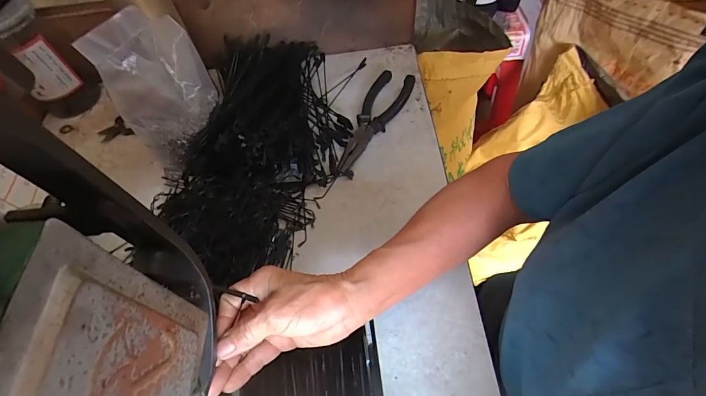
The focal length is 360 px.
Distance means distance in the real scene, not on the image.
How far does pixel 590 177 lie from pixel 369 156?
25.0 centimetres

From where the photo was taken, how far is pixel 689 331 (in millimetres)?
173

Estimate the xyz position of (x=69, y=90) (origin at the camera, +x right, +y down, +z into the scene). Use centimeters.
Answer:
(-41.1, -15.6, 52.0)

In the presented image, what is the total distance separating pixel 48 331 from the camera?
0.111m

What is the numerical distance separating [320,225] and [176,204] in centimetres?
17.1

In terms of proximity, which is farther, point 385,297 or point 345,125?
point 345,125

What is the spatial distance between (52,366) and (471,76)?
0.629m

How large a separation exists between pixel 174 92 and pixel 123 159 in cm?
15.8

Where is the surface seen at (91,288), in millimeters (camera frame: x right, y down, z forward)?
(-92, 32, 127)

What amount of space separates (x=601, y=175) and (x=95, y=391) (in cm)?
29.7

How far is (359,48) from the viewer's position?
1.871 ft

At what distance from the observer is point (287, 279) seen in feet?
0.919

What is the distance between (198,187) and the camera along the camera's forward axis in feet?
1.384

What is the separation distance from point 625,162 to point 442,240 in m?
0.140

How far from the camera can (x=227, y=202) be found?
409 millimetres

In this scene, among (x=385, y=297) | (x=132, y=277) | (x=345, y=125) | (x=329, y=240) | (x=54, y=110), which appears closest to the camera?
(x=132, y=277)

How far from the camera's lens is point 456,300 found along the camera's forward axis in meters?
0.347

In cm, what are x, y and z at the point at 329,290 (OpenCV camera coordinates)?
(-1.7, 7.0, 26.9)

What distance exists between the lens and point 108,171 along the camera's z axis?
0.480m

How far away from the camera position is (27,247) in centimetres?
11.3

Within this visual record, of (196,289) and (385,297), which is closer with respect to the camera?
(196,289)

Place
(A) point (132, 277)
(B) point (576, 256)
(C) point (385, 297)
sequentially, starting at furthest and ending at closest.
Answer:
1. (C) point (385, 297)
2. (B) point (576, 256)
3. (A) point (132, 277)
